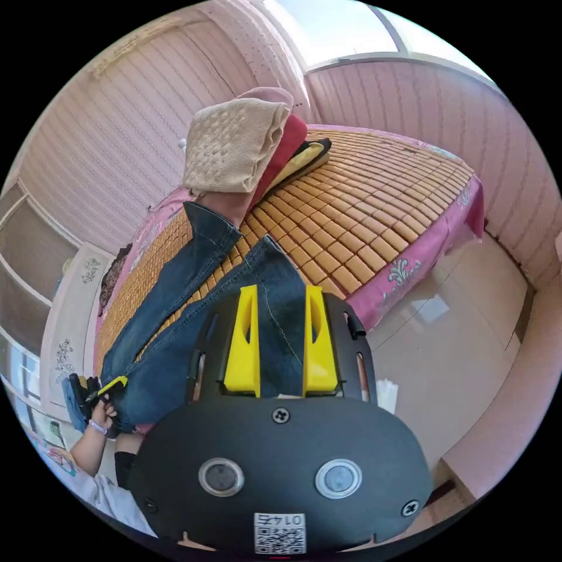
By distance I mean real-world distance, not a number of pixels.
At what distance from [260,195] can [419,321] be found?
763 mm

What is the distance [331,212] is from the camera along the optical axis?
0.278 meters

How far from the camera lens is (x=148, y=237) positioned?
88.9 cm

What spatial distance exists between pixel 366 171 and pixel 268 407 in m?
0.444

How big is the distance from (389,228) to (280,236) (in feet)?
0.640

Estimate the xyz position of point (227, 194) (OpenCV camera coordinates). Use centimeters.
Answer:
(-11.6, -19.3, 29.9)

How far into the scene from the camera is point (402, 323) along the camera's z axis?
0.583 meters

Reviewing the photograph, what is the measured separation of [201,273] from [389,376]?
0.750 meters

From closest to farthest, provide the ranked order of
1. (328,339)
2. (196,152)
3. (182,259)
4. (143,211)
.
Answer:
(328,339)
(196,152)
(182,259)
(143,211)

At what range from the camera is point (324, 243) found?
10.08 inches

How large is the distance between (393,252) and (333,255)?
9.0cm

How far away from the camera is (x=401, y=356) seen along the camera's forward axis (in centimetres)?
53.4

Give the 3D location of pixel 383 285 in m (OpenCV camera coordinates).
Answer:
(0.150, -0.002, 0.219)

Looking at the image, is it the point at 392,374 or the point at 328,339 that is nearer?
the point at 328,339

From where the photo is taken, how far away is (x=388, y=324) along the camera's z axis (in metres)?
0.609

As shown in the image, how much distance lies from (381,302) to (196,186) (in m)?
0.447

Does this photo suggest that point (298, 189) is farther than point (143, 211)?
No

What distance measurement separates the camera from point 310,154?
1.091 feet

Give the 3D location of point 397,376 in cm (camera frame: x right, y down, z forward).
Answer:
(46.2, 35.9, 50.6)

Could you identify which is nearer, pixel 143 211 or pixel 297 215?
pixel 297 215

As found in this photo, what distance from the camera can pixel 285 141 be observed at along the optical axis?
0.932 ft

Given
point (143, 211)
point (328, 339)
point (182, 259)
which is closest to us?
point (328, 339)

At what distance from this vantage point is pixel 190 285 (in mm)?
359
